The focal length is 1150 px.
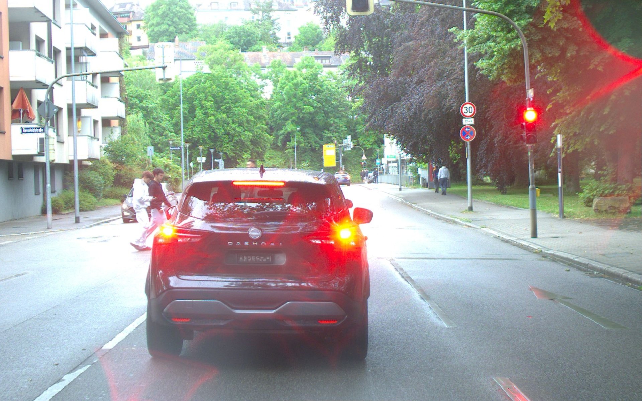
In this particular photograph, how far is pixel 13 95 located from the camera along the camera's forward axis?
42.3 metres

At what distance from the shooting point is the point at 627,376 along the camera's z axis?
29.6 ft

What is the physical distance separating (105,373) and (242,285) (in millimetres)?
1268

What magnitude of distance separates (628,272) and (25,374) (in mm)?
11304

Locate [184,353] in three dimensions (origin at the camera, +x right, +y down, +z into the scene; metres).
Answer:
(-1.08, 1.26, 9.26)

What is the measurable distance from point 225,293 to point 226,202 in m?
0.70

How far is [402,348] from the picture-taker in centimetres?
1046

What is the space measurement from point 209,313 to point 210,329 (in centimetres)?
14

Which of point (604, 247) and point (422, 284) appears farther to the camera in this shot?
point (604, 247)

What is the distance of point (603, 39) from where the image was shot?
122 feet

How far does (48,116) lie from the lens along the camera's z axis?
4877cm

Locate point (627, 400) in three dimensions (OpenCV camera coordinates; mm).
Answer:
(2141, 1407, 7939)

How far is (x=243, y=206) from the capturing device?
890 centimetres

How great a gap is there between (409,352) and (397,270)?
8992 millimetres

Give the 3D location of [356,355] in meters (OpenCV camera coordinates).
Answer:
(0.30, 1.25, 9.06)

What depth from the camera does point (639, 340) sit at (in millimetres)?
11106

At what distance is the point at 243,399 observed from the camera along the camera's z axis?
8158mm

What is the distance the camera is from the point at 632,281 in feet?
56.4

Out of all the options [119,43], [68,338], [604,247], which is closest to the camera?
[68,338]

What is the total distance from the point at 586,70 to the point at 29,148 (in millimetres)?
20757

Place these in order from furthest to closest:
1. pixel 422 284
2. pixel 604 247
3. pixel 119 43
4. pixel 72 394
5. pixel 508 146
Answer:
pixel 119 43
pixel 508 146
pixel 604 247
pixel 422 284
pixel 72 394

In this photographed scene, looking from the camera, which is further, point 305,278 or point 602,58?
point 602,58

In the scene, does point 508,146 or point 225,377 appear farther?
point 508,146
